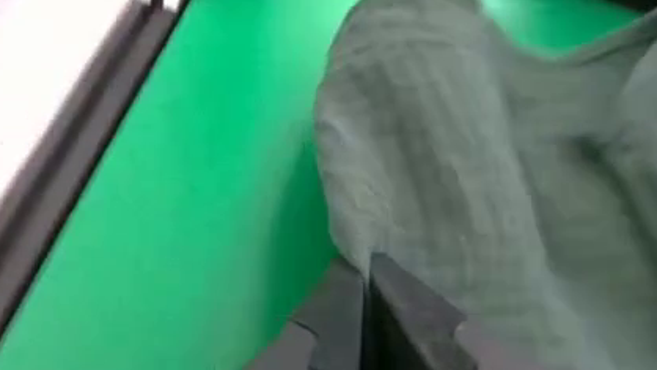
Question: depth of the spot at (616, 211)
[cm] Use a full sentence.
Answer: From where the picture was taken, the spot at (616, 211) is about 19.2cm away.

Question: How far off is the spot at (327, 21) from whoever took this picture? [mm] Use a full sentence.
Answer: The spot at (327, 21) appears at a camera distance of 248mm.

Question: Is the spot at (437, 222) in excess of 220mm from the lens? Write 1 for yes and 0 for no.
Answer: 0

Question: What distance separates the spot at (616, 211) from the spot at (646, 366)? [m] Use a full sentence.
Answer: Between the spot at (616, 211) and the spot at (646, 366), the distance is 0.055m.

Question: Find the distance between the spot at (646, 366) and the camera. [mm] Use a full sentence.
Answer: The z-distance from the camera to the spot at (646, 366) is 174mm.

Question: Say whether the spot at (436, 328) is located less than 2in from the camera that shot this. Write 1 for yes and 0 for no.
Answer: 0

